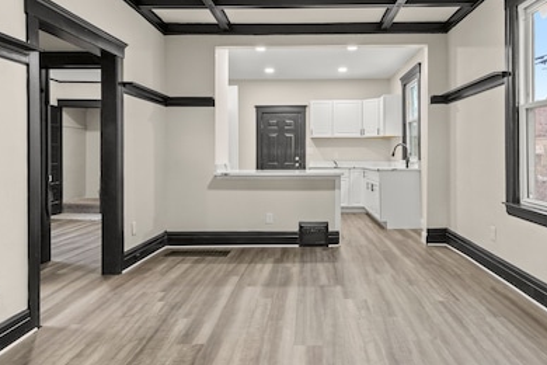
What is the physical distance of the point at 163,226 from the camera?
194 inches

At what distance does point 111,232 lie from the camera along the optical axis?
390 cm

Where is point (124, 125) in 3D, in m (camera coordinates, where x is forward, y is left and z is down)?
(3.92, 1.34, -0.53)

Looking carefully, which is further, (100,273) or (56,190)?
(56,190)

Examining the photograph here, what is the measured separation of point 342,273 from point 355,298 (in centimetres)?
68

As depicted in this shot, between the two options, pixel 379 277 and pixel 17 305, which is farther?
pixel 379 277

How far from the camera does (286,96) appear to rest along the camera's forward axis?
8.50m

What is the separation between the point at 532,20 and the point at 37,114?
3546 millimetres

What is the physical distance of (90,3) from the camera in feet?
10.7

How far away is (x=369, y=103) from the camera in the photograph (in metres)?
7.82

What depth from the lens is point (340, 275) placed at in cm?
376

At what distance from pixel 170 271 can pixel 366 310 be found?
1.94 m

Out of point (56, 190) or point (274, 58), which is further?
point (56, 190)

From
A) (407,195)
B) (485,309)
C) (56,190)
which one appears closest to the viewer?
(485,309)

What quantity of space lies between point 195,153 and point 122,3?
68.9 inches

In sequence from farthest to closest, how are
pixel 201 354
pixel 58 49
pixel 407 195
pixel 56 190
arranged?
pixel 56 190 → pixel 407 195 → pixel 58 49 → pixel 201 354

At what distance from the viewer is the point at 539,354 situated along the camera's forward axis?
7.21 feet

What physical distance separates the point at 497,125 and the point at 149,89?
3335 mm

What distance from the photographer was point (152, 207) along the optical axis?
4.64m

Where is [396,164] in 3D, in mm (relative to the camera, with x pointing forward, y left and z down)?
(7530, -2249, -331)

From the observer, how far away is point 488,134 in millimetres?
3627

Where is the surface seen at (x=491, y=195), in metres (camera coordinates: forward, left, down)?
(3.64, -1.95, 0.11)

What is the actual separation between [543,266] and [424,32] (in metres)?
2.90
